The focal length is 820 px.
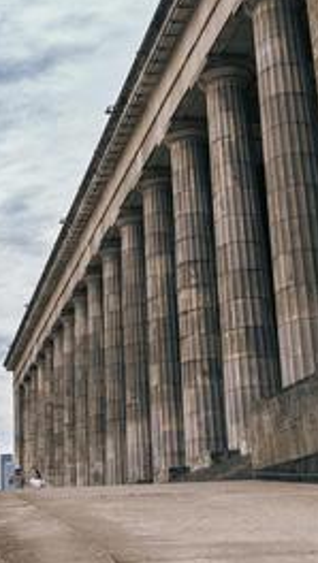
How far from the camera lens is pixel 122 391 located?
122 feet

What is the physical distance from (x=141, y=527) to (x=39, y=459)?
55456 millimetres

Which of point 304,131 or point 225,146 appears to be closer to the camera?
point 304,131

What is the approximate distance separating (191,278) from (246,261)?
4150mm

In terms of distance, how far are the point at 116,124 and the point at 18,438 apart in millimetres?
51200

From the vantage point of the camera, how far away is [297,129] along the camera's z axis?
1952cm

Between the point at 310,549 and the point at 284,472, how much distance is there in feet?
26.4

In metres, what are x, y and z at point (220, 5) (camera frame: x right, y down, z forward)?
(1.75, -7.83, 22.97)

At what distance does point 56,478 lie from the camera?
53777mm

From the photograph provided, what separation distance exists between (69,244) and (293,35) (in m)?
27.8

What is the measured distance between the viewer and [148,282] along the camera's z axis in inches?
1265

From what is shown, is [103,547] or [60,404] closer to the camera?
[103,547]

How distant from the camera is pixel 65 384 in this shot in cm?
5169

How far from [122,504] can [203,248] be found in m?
16.9

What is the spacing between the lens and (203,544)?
21.7 feet

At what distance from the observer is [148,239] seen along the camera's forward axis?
31922 mm

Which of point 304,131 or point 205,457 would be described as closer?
point 304,131

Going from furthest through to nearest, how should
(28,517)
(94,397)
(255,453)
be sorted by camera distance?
(94,397) → (255,453) → (28,517)

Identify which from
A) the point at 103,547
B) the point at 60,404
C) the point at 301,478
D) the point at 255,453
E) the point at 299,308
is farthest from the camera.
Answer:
the point at 60,404

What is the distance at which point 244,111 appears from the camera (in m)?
24.4

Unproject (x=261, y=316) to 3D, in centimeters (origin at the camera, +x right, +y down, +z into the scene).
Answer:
(281, 96, 2261)

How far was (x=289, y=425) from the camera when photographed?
13979 mm

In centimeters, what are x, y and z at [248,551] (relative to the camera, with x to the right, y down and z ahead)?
(67, 202, 621)
